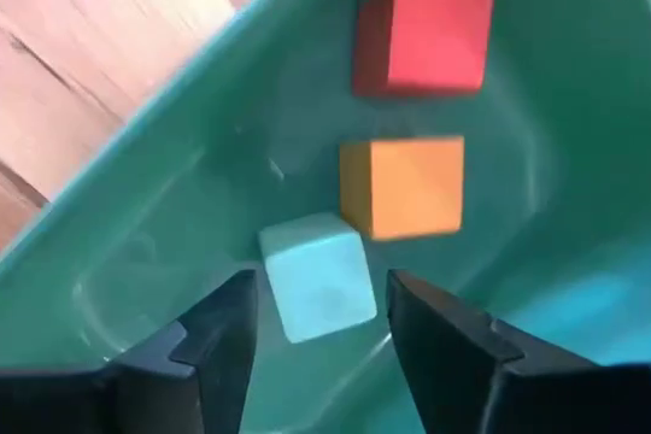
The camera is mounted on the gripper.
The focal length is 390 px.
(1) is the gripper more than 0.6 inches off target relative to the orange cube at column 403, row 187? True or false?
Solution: true
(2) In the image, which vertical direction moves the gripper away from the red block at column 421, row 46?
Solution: down
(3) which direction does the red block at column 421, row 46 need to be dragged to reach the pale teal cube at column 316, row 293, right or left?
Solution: left
